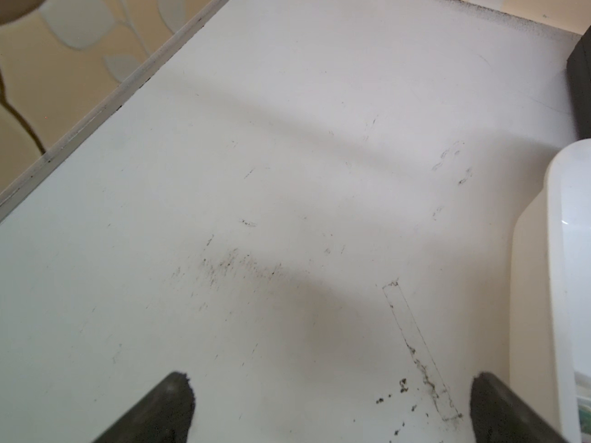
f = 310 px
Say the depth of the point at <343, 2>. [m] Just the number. 0.378
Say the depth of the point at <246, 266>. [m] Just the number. 0.228
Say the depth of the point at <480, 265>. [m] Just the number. 0.214
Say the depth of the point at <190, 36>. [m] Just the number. 0.356
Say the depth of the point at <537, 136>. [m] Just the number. 0.265
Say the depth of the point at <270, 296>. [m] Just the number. 0.217
